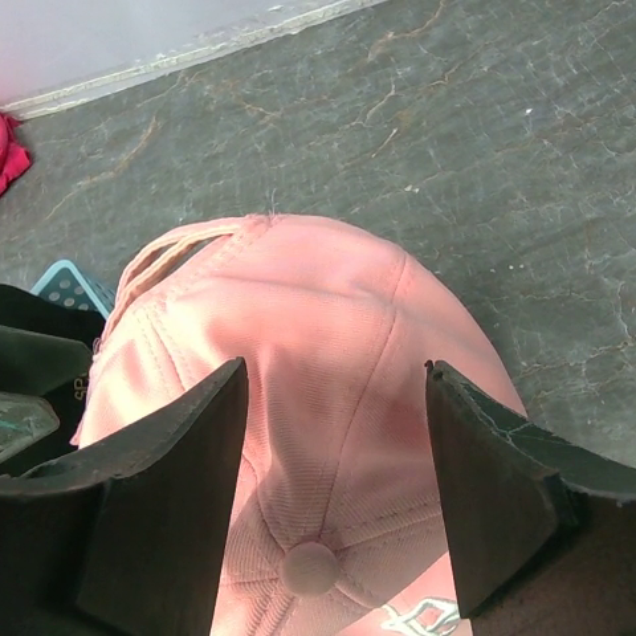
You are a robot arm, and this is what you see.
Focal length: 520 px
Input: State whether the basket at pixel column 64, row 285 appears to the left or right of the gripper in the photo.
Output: Left
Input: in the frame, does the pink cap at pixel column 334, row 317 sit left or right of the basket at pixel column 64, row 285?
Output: Right
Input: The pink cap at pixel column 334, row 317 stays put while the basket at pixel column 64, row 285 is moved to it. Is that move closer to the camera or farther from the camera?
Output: Closer
